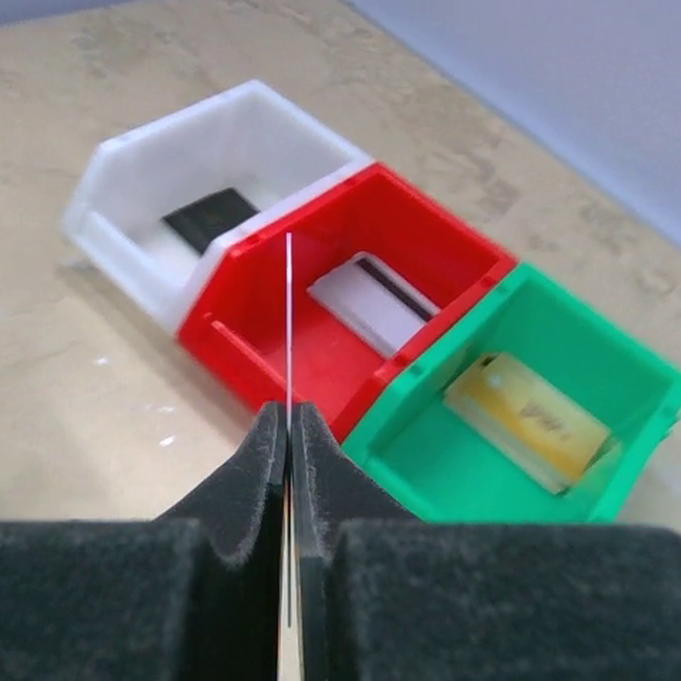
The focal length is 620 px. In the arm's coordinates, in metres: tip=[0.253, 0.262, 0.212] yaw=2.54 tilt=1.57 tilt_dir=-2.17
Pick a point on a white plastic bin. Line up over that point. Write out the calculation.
White plastic bin: pixel (244, 142)
Spot straight below the gripper: (239, 633)
Offset right in the picture ≈ -0.020 m
Offset up in the picture ≈ 0.343 m
Picture right, in the arm's axes = (cos(yaw), sin(yaw)) = (cos(2.54), sin(2.54)) = (-0.824, 0.566)
Picture up, in the arm's axes = (-sin(yaw), cos(yaw)) = (-0.566, -0.824)
Move = offset right * picture right + offset up * picture up = -0.020 * (-0.824, 0.566) + 0.343 * (-0.566, -0.824) = (-0.178, -0.294) m
Goal = tip + move = (0.253, 0.262) + (-0.178, -0.294) = (0.075, -0.032) m
Distance to move = sqrt((-0.178)^2 + (-0.294)^2) = 0.344 m
Lined up to begin with (within 0.02 m)? 0.344 >= 0.02, so no
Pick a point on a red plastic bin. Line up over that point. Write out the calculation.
Red plastic bin: pixel (373, 216)
Spot straight below the gripper: (239, 633)
Offset right in the picture ≈ 0.076 m
Offset up in the picture ≈ 0.267 m
Picture right, in the arm's axes = (cos(yaw), sin(yaw)) = (cos(2.54), sin(2.54)) = (-0.824, 0.566)
Picture up, in the arm's axes = (-sin(yaw), cos(yaw)) = (-0.566, -0.824)
Move = offset right * picture right + offset up * picture up = 0.076 * (-0.824, 0.566) + 0.267 * (-0.566, -0.824) = (-0.214, -0.177) m
Goal = tip + move = (0.253, 0.262) + (-0.214, -0.177) = (0.039, 0.085) m
Distance to move = sqrt((-0.214)^2 + (-0.177)^2) = 0.278 m
Lined up to begin with (within 0.02 m)? 0.278 >= 0.02, so no
